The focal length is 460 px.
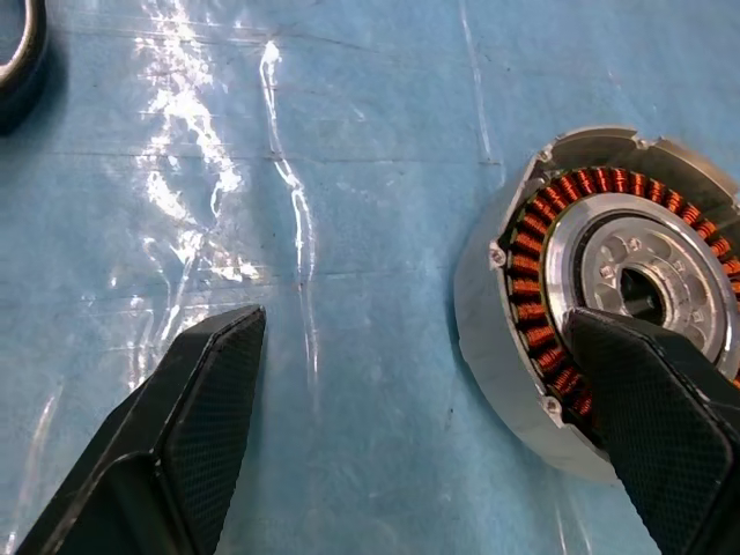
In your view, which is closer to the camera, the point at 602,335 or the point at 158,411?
the point at 158,411

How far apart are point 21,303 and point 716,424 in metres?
0.13

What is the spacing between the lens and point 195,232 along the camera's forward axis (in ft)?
0.38

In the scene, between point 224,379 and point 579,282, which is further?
point 579,282

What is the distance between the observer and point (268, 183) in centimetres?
12.5

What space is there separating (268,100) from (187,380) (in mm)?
96

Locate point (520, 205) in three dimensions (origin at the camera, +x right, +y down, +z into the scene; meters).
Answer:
(0.041, -0.019, 0.118)

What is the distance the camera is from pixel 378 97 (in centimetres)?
14.6

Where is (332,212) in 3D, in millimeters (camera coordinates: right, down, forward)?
(-9, -19, 128)

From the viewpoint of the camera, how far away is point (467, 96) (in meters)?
0.16

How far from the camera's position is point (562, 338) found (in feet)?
0.35

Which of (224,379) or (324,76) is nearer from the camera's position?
(224,379)

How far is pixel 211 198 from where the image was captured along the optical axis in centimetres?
11.9

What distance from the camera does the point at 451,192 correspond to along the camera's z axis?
14.2 centimetres

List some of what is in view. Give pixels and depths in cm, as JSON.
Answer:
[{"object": "housing", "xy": [601, 296], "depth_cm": 11.2}]

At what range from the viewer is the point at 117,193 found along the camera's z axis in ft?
0.37

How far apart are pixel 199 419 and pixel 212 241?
60 millimetres

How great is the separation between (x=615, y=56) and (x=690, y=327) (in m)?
0.13
